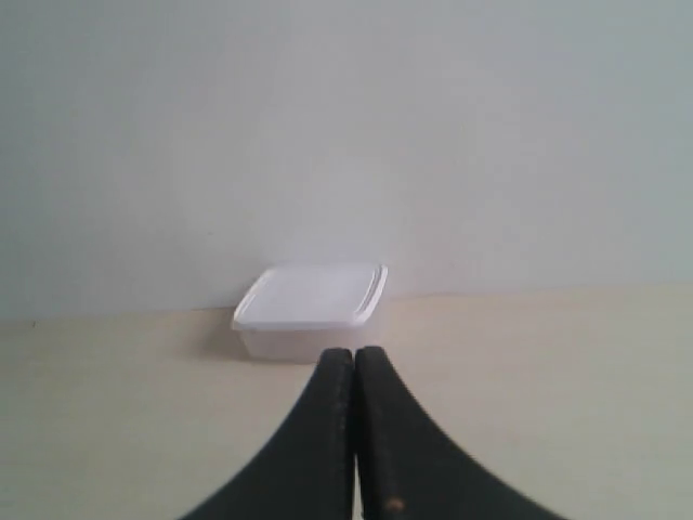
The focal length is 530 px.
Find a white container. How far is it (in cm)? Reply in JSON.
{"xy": [299, 311], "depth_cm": 65.1}
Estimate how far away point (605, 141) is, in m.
0.579
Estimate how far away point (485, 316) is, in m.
0.660
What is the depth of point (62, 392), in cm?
72.8
